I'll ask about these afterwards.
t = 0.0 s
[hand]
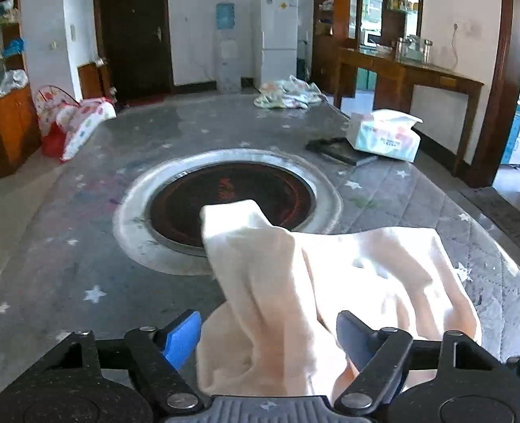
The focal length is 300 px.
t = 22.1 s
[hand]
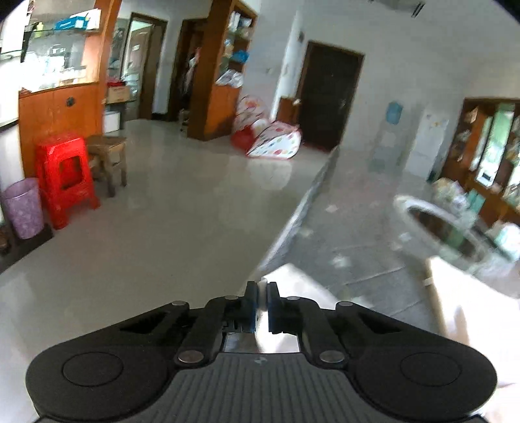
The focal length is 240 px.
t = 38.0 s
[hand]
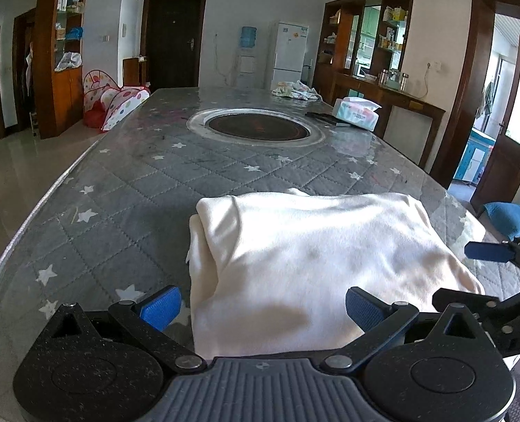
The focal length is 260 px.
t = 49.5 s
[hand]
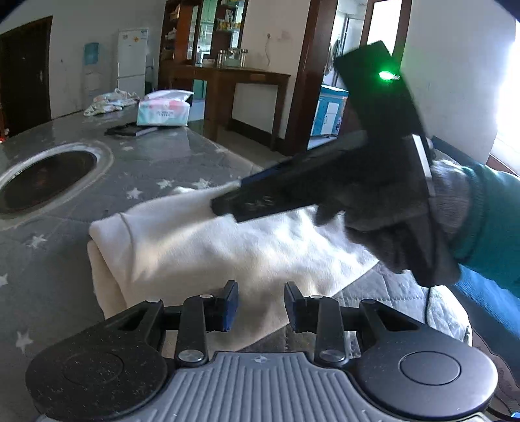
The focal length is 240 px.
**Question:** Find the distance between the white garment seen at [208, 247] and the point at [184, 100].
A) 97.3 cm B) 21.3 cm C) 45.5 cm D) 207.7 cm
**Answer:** C

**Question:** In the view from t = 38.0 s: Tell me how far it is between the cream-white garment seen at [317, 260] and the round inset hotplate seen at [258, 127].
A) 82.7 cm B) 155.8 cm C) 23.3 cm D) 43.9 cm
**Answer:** D

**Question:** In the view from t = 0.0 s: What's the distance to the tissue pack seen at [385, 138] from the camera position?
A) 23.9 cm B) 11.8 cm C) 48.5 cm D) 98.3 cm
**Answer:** C

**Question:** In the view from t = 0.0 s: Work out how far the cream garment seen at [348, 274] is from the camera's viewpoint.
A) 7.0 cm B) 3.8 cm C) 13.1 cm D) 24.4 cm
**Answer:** D

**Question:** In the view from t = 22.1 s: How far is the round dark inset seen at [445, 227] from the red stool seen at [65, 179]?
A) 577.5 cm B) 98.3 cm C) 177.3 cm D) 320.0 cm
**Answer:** C

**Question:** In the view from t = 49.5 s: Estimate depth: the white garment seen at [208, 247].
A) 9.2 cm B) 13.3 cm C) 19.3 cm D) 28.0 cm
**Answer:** C

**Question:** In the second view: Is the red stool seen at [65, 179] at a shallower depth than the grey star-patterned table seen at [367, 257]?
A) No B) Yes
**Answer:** A

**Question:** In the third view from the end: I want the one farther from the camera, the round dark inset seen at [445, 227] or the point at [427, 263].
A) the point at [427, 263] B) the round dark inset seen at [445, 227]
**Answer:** B

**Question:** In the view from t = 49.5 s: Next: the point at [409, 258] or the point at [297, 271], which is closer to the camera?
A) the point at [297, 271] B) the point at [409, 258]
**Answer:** B

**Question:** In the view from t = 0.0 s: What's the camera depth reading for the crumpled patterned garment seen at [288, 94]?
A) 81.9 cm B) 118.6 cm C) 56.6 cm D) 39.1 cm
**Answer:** A

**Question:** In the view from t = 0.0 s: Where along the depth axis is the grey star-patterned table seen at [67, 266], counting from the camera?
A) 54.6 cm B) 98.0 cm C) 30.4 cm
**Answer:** C

